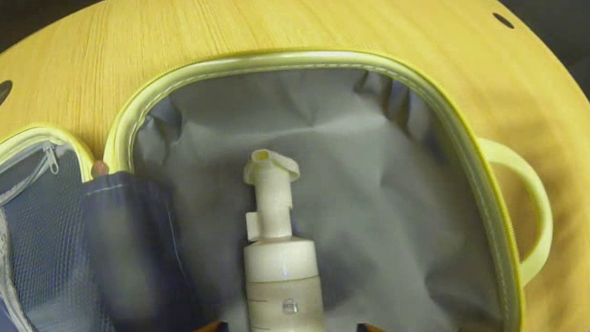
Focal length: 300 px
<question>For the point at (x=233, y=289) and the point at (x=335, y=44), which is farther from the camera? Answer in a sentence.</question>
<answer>Of the point at (x=233, y=289) and the point at (x=335, y=44), the one farther from the camera is the point at (x=335, y=44).</answer>
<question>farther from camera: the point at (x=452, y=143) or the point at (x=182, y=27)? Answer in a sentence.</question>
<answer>In this photo, of the point at (x=452, y=143) and the point at (x=182, y=27), the more distant one is the point at (x=182, y=27).</answer>
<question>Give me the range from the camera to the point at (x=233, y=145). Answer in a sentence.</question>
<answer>The point at (x=233, y=145) has a depth from the camera of 8.5 inches.</answer>
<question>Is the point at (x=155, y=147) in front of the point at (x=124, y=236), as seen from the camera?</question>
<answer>No</answer>
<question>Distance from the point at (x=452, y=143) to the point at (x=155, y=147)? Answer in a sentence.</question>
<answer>The distance of the point at (x=155, y=147) from the point at (x=452, y=143) is about 8.0 inches.</answer>
